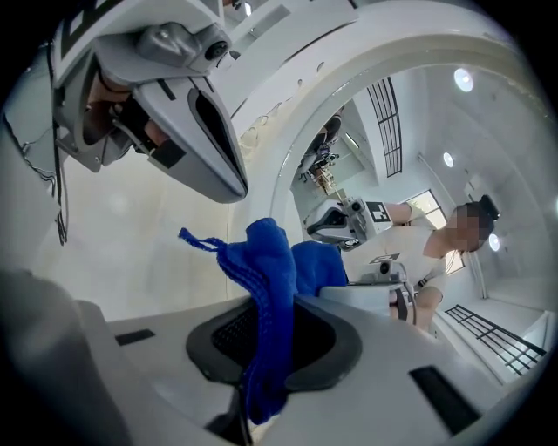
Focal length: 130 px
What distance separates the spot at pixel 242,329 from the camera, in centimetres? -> approximately 5.6 centimetres
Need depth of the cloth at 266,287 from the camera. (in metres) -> approximately 0.069 metres
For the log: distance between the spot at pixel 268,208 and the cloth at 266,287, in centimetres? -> approximately 13.7 centimetres
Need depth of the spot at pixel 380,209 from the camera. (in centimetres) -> approximately 24.5 centimetres
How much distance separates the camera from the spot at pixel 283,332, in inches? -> approximately 2.3 inches
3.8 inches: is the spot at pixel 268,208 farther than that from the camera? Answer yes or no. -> yes
